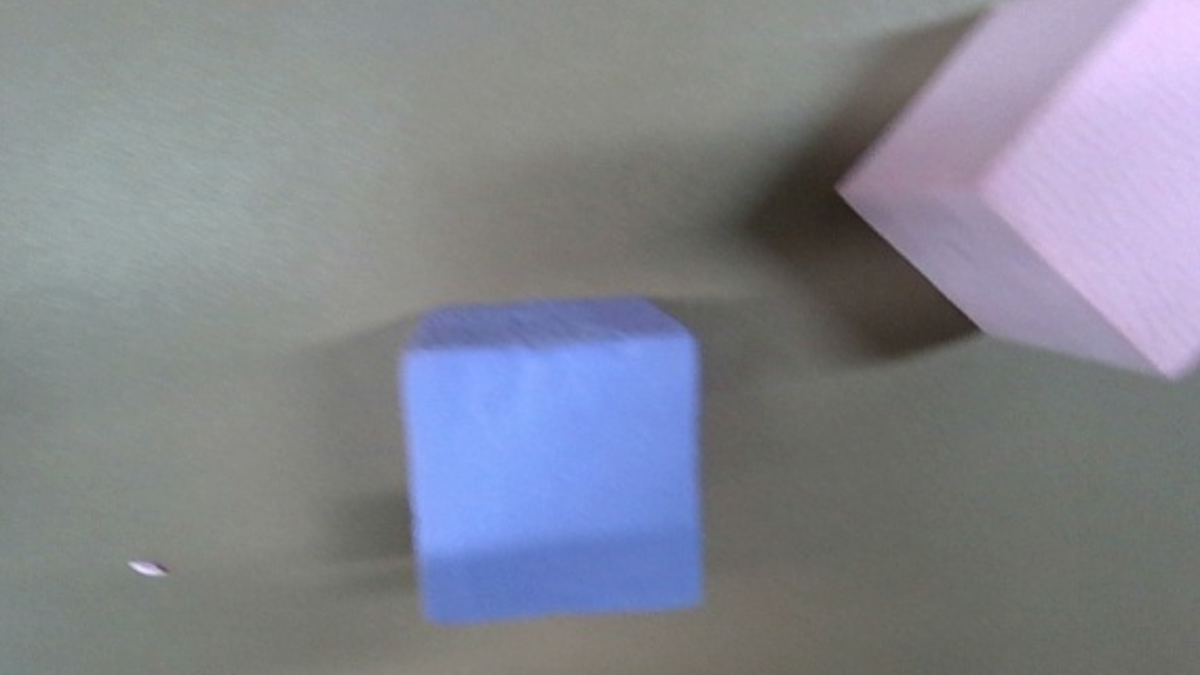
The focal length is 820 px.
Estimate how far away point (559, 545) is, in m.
0.17
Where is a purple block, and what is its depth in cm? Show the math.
Location: (551, 458)
Edge pixels: (408, 469), (699, 449)
Size in pixels = √((699 - 408)² + (469 - 449)²) = 292 px
Real size ≈ 5.8 cm
Depth = focal length × real size / size in pixels = 820 × 5.8 / 292 = 16.3 cm
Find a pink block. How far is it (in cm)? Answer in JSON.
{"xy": [1063, 157], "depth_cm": 14.7}
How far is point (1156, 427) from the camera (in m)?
0.23
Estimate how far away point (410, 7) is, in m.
0.20
